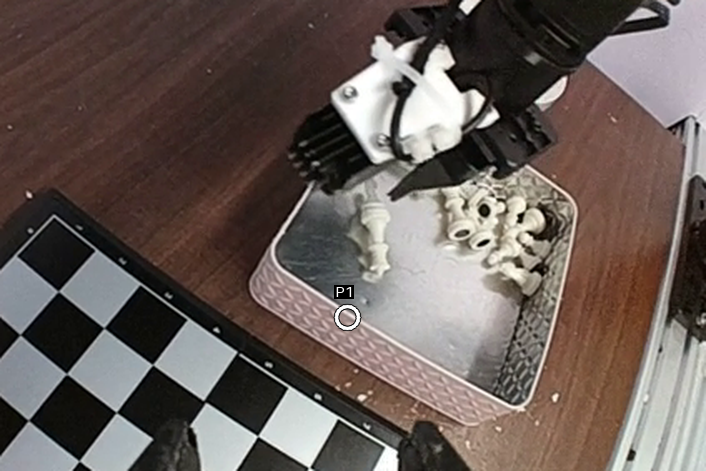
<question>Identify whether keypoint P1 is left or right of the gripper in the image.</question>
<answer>Right, no doubt.</answer>
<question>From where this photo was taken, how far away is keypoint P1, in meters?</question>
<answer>0.276 m, roughly.</answer>
